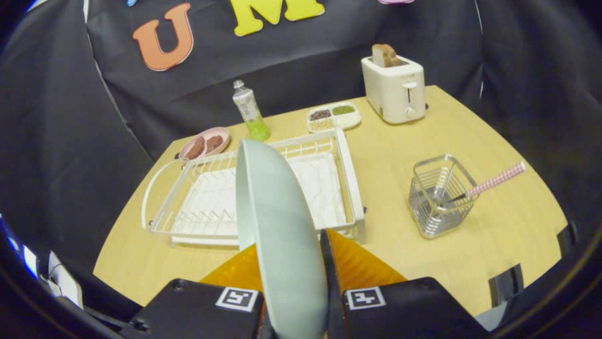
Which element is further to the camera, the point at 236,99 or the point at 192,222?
the point at 236,99

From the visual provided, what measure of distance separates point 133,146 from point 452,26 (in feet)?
5.202

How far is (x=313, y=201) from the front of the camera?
40.7 cm

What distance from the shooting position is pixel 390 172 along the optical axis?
410 millimetres

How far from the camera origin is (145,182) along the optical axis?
641mm

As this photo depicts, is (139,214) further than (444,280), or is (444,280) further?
(139,214)

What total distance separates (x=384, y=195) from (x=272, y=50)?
0.643 m

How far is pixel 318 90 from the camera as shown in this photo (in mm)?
756

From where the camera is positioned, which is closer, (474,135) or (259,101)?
(474,135)

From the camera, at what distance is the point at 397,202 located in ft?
1.145

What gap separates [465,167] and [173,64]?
39.61 inches

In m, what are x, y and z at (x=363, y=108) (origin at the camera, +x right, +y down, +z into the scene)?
(0.205, -0.228, 0.666)

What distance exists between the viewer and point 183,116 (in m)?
0.809

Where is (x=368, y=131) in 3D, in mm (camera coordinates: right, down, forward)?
(180, -112, 550)

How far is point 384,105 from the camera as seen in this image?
51.6 centimetres

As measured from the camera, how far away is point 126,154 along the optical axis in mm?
803

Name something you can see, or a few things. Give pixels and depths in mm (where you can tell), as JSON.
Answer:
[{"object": "spoon", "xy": [494, 180]}, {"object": "dish rack", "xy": [350, 182]}, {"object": "plate", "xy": [279, 235]}, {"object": "worktop", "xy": [474, 121], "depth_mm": 450}, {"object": "basket", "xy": [437, 195], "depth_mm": 321}]

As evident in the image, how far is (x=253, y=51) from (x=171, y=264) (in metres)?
0.768
